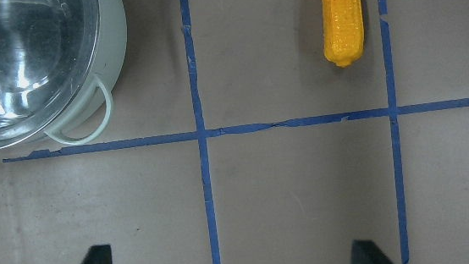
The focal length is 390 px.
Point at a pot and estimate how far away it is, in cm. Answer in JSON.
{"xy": [13, 35], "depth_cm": 37.1}
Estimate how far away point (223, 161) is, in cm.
48.7
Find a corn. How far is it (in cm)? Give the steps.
Position in the image: (342, 4)
Endpoints: (321, 7), (361, 4)
Apparent size = sqrt((361 - 321)^2 + (7 - 4)^2) = 40 px
Real size ≈ 4.3 cm
Distance from the camera = focal length * real size / apparent size = 390 * 4.3 / 40 = 41.9 cm
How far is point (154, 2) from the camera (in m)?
0.476
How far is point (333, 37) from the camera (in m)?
0.442
